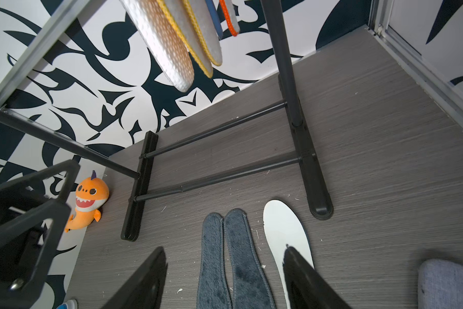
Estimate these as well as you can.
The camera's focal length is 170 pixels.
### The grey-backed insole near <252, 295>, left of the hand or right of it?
right

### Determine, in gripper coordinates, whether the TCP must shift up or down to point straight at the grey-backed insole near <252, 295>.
down

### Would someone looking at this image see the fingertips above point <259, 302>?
yes

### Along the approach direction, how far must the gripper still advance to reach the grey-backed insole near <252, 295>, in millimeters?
120

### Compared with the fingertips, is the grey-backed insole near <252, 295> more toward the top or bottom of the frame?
bottom

